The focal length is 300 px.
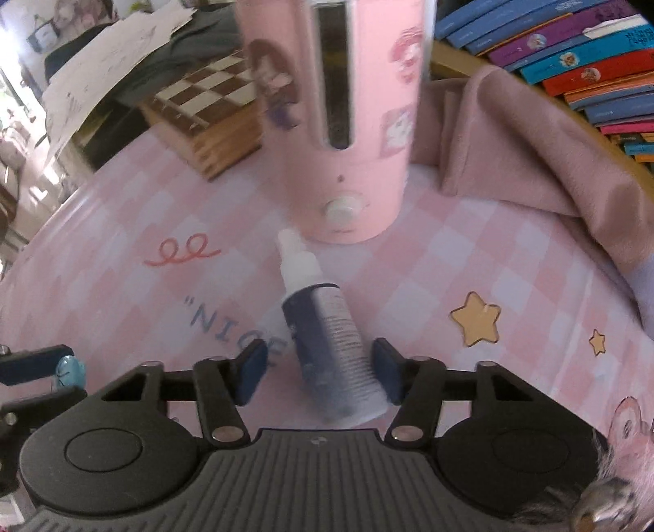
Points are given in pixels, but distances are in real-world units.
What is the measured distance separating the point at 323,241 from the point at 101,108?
37.6cm

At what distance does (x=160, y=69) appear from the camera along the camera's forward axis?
10.62 inches

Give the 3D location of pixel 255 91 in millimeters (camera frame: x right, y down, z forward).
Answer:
(-29, -84, 123)

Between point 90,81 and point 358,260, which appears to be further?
point 90,81

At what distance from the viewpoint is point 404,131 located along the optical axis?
12.8cm

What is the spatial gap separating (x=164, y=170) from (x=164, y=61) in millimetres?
159

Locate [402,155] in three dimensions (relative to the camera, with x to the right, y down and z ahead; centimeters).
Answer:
(4.4, -6.0, 14.5)

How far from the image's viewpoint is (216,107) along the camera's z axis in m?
0.210

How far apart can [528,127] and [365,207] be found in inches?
5.84

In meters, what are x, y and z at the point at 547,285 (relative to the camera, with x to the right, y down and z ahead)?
(0.161, 0.009, 0.169)

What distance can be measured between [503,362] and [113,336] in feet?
0.850

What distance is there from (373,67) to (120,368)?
8.73 inches

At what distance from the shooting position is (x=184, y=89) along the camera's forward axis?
23.9cm

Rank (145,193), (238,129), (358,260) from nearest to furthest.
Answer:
1. (358,260)
2. (238,129)
3. (145,193)

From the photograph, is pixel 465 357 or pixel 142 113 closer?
pixel 465 357

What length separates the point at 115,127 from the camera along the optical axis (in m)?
0.289

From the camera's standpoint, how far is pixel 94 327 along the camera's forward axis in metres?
0.185

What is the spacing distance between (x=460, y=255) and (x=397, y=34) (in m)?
0.144

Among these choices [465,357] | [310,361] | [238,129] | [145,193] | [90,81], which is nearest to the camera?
[310,361]

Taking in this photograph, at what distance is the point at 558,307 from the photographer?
161mm

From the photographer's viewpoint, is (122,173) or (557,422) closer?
(557,422)

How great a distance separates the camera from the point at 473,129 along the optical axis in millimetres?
183

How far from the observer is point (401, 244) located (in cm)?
19.3
